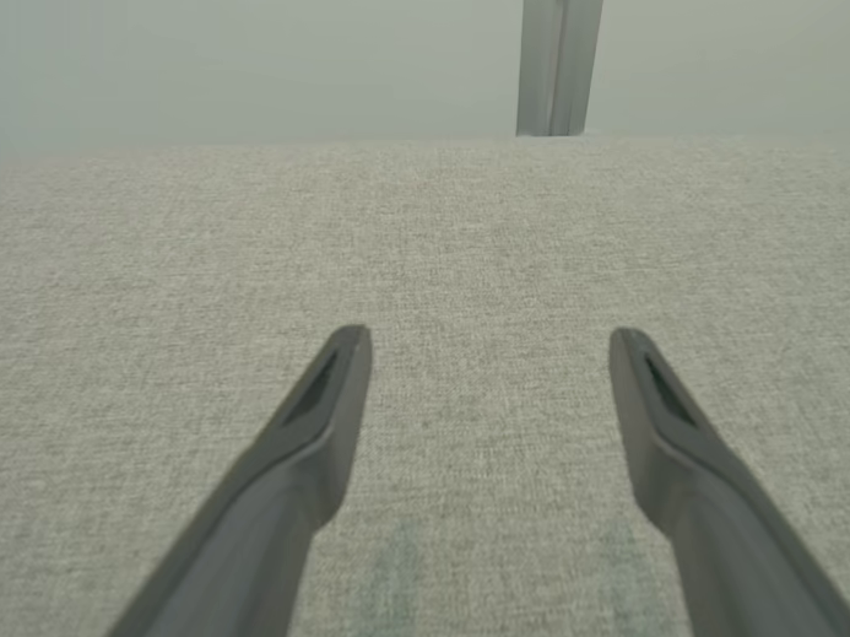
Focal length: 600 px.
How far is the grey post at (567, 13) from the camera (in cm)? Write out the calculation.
Actual size ≈ 7.9 cm
Edges: (523, 11), (601, 16)
Size in the image = √((601 − 523)² + (16 − 11)²) = 78 px
Distance from the camera = focal length × actual size ÷ size in the image = 600 × 7.9 ÷ 78 = 60.8 cm
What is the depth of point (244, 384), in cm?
16.7
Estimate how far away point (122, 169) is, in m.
0.286
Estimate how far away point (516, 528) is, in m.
0.135
